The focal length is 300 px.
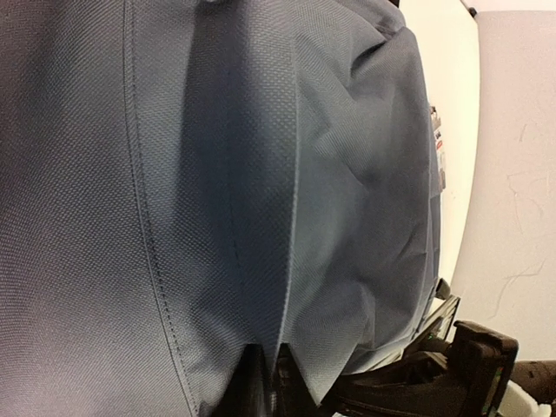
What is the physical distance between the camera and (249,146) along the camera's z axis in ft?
0.325

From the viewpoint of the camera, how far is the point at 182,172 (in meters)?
0.109

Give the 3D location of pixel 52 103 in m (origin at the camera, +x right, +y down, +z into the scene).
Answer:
(-0.074, -0.034, 0.078)

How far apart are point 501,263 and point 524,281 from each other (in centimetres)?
7.6

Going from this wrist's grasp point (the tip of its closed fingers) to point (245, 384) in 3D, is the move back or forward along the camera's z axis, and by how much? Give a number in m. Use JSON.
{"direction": "back", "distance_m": 0.027}

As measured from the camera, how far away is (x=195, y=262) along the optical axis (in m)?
0.116

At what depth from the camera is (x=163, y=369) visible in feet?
0.381

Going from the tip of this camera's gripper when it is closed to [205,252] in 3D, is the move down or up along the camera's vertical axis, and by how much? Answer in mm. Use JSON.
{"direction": "up", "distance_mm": 32}

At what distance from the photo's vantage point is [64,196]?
86 mm

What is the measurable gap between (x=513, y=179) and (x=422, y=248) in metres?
0.564

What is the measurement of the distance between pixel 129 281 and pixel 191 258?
1.07 inches

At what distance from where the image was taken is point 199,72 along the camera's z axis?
104 mm

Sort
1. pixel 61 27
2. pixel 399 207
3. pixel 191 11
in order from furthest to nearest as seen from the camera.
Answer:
pixel 399 207 > pixel 191 11 > pixel 61 27

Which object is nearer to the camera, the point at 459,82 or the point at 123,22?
the point at 123,22

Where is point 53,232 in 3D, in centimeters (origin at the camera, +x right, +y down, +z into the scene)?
(-7.7, 1.0, 8.5)

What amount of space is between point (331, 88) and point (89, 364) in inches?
6.91

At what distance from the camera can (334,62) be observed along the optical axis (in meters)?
0.144

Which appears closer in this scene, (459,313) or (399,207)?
(399,207)

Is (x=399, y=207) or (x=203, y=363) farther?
(x=399, y=207)

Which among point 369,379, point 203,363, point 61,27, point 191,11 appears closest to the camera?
point 61,27

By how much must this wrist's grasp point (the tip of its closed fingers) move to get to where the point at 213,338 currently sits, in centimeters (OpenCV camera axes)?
(-2.6, 0.9, 2.8)

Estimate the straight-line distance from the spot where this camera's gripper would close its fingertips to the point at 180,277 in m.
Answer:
0.048

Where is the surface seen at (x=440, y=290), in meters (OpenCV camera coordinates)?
(0.276, 0.143, 0.415)

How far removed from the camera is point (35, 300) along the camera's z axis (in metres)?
0.082

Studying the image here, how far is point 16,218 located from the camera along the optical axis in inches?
3.00

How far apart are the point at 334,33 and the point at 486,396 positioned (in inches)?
8.52

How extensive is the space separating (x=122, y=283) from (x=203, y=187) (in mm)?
50
